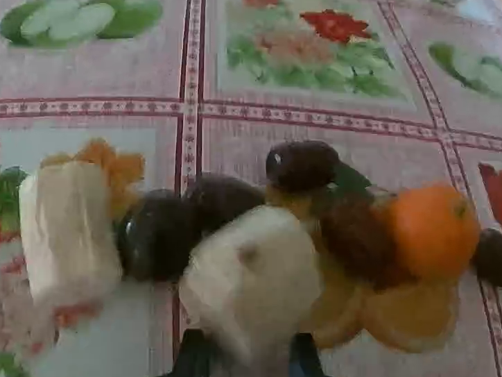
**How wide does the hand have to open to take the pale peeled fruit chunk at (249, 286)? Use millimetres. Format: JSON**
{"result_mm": 40}

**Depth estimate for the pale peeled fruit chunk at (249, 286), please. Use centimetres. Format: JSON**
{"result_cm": 11.1}

